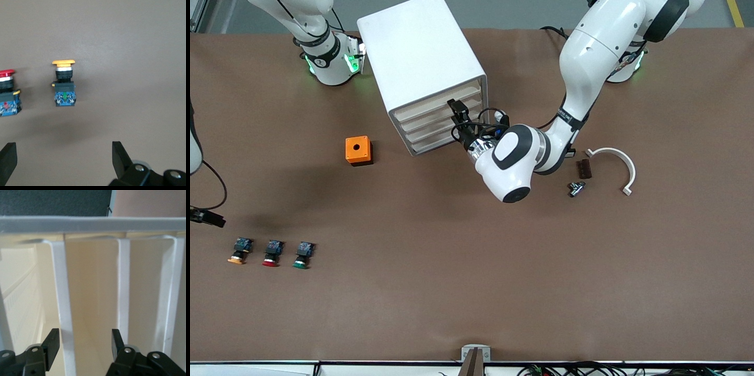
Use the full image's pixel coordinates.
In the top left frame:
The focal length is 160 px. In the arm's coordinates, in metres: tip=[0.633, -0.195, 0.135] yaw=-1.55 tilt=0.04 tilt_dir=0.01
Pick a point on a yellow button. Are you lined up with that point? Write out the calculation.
Yellow button: pixel (64, 85)
Spot straight below the gripper: (68, 111)
Gap right in the picture ≈ -0.005 m
Gap up in the picture ≈ 0.051 m
Picture right, in the arm's axes = (cos(yaw), sin(yaw)) = (cos(-1.55), sin(-1.55)) = (0.021, -1.000)
Picture up, in the arm's axes = (-sin(yaw), cos(yaw)) = (1.000, 0.021)
Move = gap right · picture right + gap up · picture up = -0.005 · (0.021, -1.000) + 0.051 · (1.000, 0.021) = (0.051, 0.006) m
New position = tip + move = (0.633, -0.195) + (0.051, 0.006) = (0.684, -0.189) m
Distance to move = √(0.051² + 0.006²) = 0.051 m
Lined up (within 0.02 m)? 0.051 ≥ 0.02, so no
